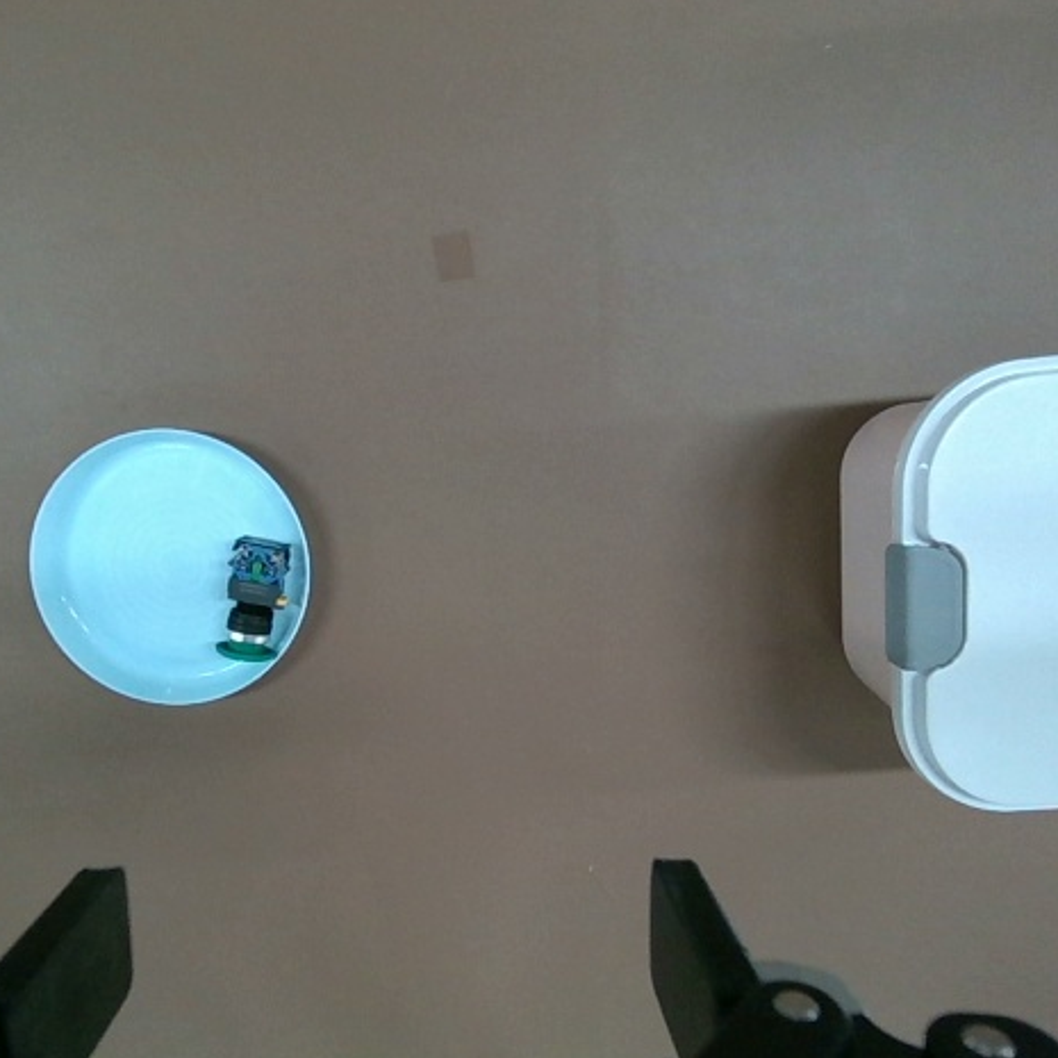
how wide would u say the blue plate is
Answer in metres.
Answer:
0.186 m
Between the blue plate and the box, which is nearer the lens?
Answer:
the box
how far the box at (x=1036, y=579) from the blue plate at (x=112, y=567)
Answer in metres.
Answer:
0.545 m
